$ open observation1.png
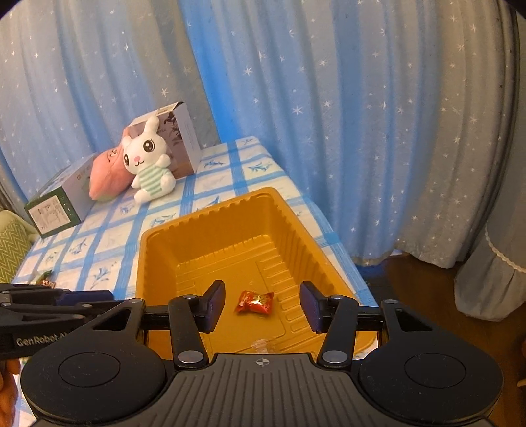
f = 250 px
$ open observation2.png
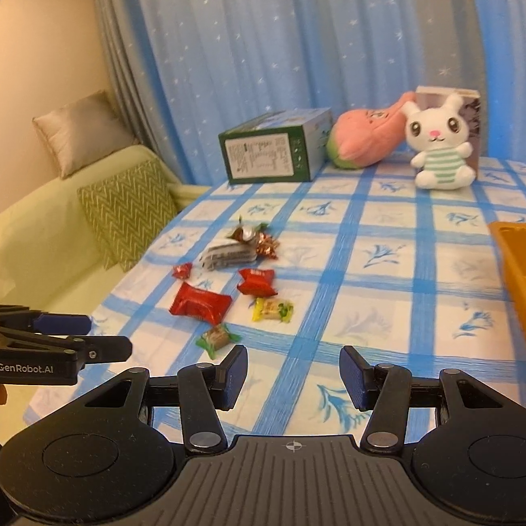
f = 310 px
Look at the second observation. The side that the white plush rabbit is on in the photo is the right.
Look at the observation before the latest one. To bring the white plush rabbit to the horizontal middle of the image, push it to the right.
